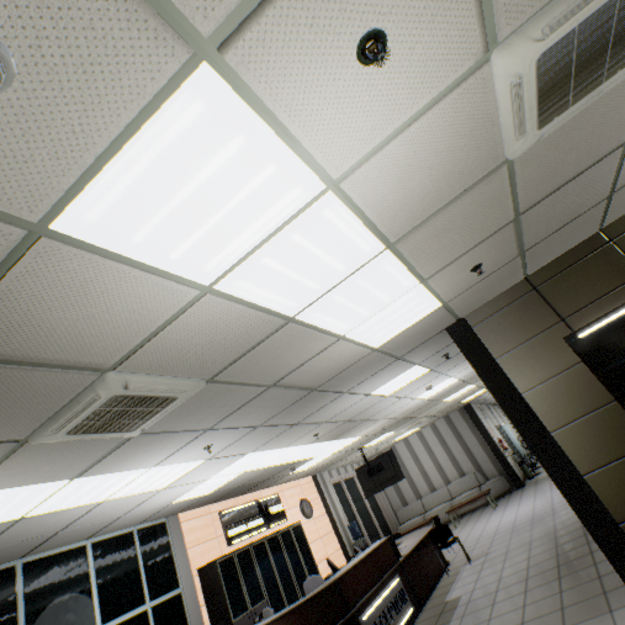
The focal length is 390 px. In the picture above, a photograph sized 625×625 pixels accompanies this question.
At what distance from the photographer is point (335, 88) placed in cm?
164

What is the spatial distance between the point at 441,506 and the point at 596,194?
47.5 feet

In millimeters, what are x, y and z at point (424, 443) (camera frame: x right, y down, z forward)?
(4632, 5350, 16933)

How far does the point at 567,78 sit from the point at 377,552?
7582mm

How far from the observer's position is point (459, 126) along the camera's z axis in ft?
7.19

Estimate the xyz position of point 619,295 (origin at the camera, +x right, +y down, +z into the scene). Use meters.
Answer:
(3.62, -0.22, 4.75)

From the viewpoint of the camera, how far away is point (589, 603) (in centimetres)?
469

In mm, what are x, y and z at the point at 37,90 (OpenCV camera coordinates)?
(-875, -707, 1184)

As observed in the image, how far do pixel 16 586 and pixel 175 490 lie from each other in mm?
2354

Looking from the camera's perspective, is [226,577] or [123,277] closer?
[123,277]

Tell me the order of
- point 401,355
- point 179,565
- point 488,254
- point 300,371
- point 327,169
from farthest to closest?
point 179,565 → point 401,355 → point 300,371 → point 488,254 → point 327,169

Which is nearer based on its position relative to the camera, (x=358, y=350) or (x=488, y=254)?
(x=488, y=254)

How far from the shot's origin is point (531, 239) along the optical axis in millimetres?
4190

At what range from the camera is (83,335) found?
2307mm

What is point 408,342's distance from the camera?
5.39m

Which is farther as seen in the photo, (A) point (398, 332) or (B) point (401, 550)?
(B) point (401, 550)

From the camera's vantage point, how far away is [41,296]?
1912 millimetres

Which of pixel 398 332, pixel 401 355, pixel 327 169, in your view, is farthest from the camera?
pixel 401 355

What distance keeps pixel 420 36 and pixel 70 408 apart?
3.19 m

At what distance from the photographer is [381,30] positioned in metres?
1.50

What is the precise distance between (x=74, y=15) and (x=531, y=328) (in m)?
5.45

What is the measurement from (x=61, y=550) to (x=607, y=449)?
785 cm

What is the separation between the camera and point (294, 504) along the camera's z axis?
11956 mm
